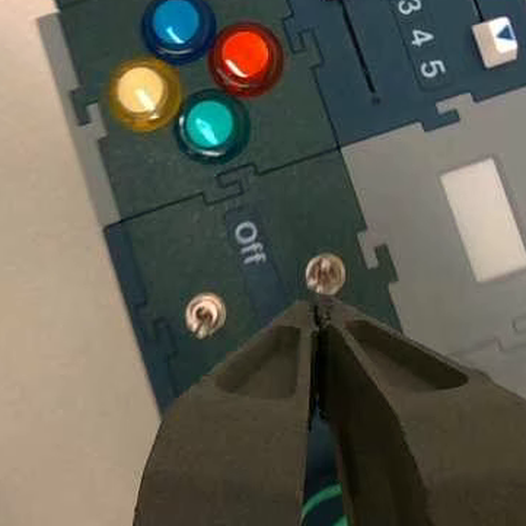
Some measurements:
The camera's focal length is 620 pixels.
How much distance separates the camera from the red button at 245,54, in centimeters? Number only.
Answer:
26.4
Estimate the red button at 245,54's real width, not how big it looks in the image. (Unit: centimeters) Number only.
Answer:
3.2
